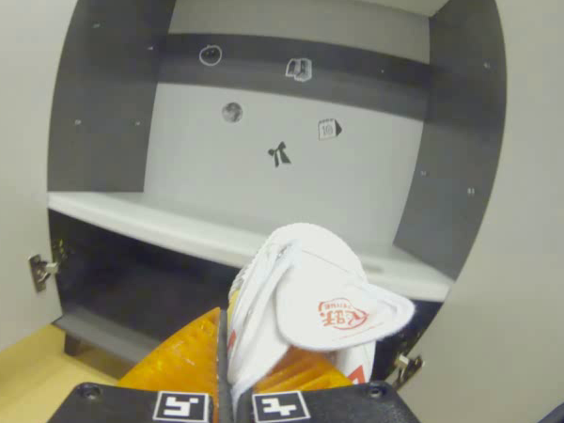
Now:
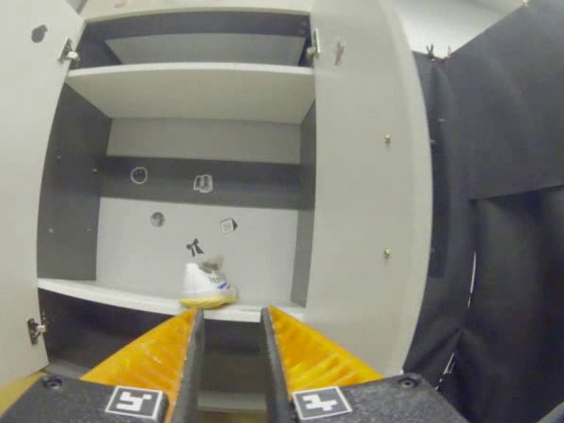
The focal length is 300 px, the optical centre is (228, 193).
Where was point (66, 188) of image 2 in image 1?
[107, 70]
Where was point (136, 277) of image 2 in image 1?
[199, 190]
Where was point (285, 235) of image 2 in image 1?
[403, 151]
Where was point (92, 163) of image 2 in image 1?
[147, 39]
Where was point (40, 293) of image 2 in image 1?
[53, 217]
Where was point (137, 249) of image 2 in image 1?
[203, 150]
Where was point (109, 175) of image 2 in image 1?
[170, 54]
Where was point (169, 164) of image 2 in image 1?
[254, 44]
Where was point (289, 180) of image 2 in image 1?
[415, 81]
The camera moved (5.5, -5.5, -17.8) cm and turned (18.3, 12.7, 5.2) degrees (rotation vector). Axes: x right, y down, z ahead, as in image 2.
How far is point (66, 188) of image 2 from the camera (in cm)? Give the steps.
Same point in image 1: (107, 70)
Lens distortion: too large to triangulate
Estimated depth ≈ 56.4 cm
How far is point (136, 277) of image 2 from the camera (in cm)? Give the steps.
Same point in image 1: (199, 190)
Lens distortion: too large to triangulate
Estimated depth ≈ 69.4 cm
